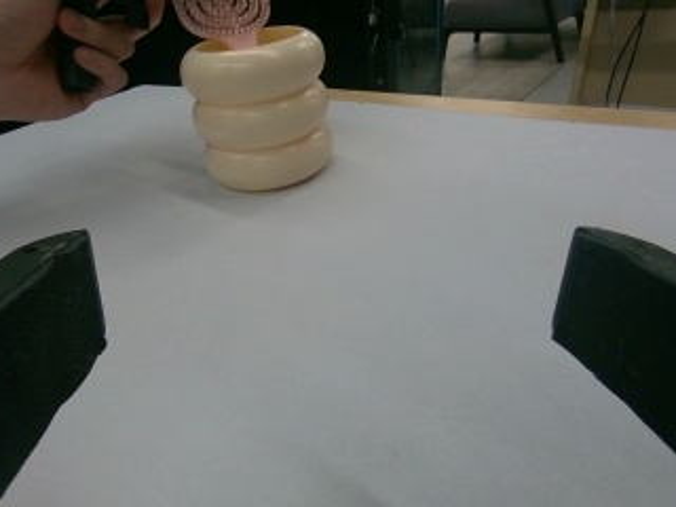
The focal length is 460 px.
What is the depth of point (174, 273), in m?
0.27
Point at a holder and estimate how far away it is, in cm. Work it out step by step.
Location: (260, 104)
Endpoints: (249, 48), (280, 186)
Size in pixels = √((280 − 249)² + (186 − 48)²) = 141 px
Real size ≈ 9.4 cm
Distance = focal length × real size / size in pixels = 460 × 9.4 / 141 = 30.7 cm
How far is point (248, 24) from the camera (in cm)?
30.5
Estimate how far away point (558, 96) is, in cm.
241.9
